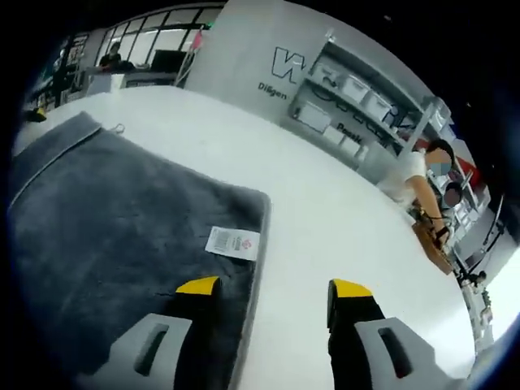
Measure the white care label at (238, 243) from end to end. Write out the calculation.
Physical size ≈ 5.1 cm
Endpoints: (209, 238), (258, 247)
Apparent size = √((258 - 209)² + (247 - 238)²) = 50 px
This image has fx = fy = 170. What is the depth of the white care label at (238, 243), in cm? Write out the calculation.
Depth = focal length × physical size / apparent size = 170 × 5.1 / 50 = 17.3 cm
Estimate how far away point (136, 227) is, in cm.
13.2
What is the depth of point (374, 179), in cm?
126.8
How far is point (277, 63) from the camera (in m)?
1.851
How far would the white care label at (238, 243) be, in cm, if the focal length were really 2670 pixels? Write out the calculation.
Depth = focal length × physical size / apparent size = 2670 × 5.1 / 50 = 272.3 cm
